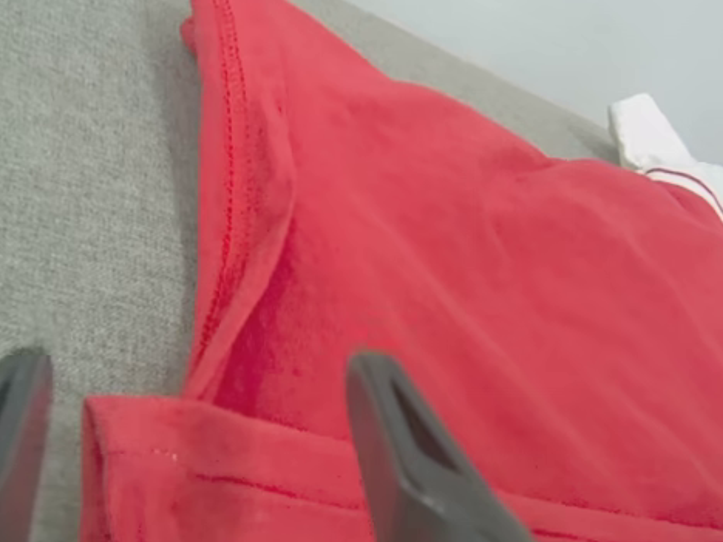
**How much extra depth does the spot at column 637, row 8 have over the spot at column 281, row 187?**
44.0 cm

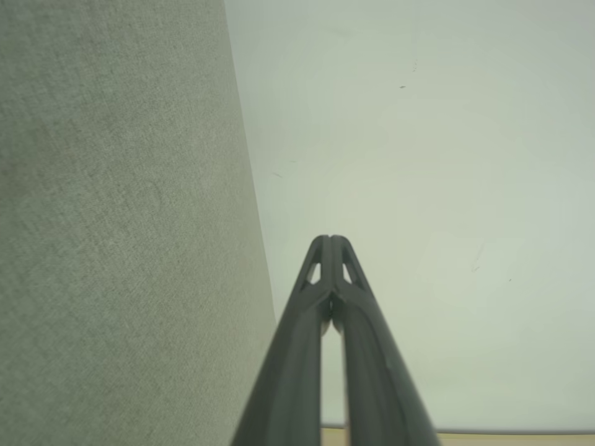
**How much extra depth does the spot at column 269, row 186 have over the spot at column 357, row 64?**
13.4 cm

